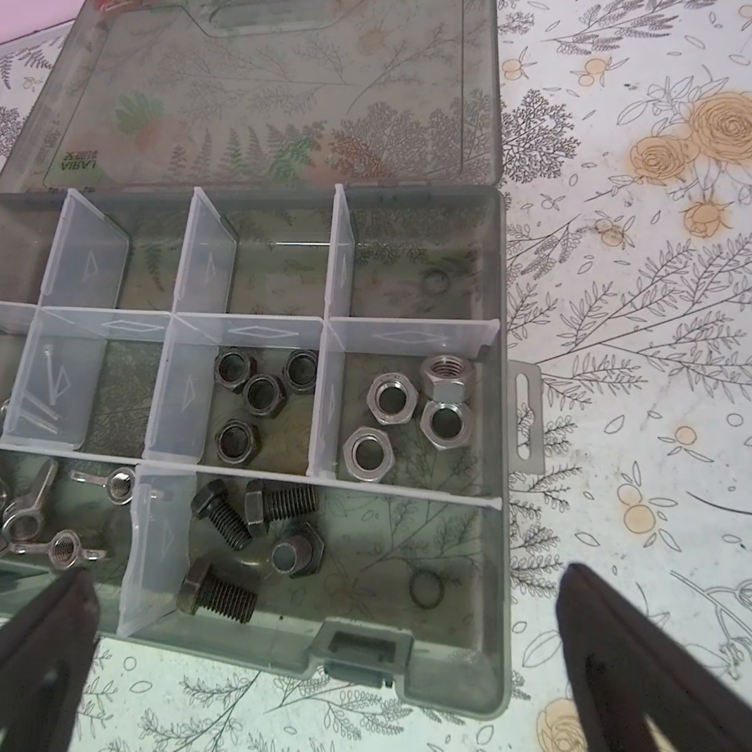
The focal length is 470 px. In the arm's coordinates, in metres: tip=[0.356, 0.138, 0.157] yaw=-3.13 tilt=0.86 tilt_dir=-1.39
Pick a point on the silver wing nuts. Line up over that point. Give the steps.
Silver wing nuts: pixel (10, 514)
Going straight down, the gripper lands at: (386, 558)
Error right in the image ~ -0.191 m
Error up in the image ~ 0.016 m
Image right, in the arm's axes = (cos(yaw), sin(yaw)) = (cos(-3.13), sin(-3.13)) = (-1.000, -0.012)
Image up, in the arm's axes = (-sin(yaw), cos(yaw)) = (0.012, -1.000)
Move = error right * image right + error up * image up = -0.191 * (-1.000, -0.012) + 0.016 * (0.012, -1.000) = (0.191, -0.014) m
New position = tip + move = (0.356, 0.138) + (0.191, -0.014) = (0.547, 0.124) m
Length of the move = sqrt(0.191**2 + (-0.014)**2) = 0.192 m
Lined up before moving (within 0.02 m)? 0.192 >= 0.02, so no
